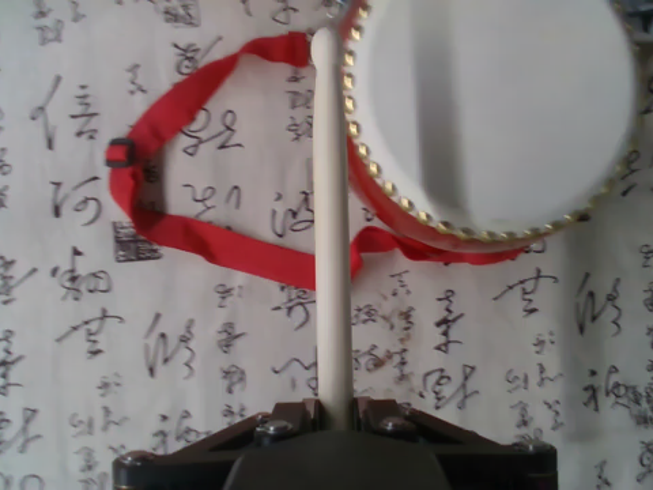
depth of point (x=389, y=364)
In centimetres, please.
43.3 cm
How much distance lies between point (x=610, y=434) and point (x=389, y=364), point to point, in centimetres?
16.7 cm
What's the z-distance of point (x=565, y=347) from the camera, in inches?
17.2 in
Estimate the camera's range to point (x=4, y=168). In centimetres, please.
42.1 cm
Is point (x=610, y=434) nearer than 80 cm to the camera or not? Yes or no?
yes
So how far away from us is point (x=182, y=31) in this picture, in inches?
16.7 in
